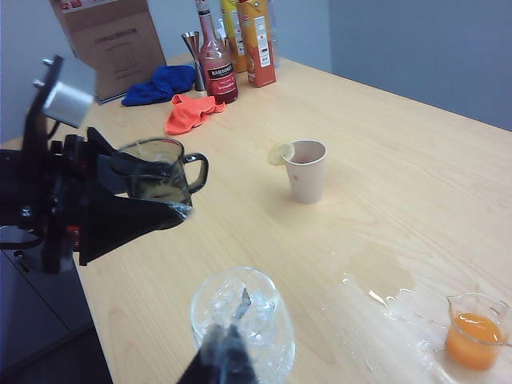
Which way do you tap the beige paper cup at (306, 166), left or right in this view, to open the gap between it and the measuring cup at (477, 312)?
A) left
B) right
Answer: A)
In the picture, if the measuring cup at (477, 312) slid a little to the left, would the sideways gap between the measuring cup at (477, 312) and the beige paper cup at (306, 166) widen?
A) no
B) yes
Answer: A)
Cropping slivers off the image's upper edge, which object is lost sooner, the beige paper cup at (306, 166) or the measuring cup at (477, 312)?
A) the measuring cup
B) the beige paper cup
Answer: B)
